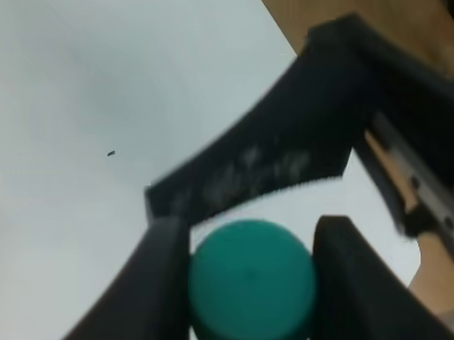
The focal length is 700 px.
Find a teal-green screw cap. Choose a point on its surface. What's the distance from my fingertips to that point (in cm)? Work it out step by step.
Where the fingertips would meet: at (249, 267), depth: about 12.4 cm
Teal-green screw cap: at (251, 271), depth: about 10.7 cm
Ahead = object depth - fingertip depth = 10.7 - 12.4 = -1.7 cm
Right of the fingertips: about 0.0 cm
Down from the fingertips: about -0.3 cm
Total distance = sqrt(ahead^2 + right^2 + down^2) = sqrt((-1.7)^2 + 0.0^2 + (-0.3)^2) = 1.7 cm
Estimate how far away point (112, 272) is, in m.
0.398
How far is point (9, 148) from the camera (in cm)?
39.1
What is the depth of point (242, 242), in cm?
11.0
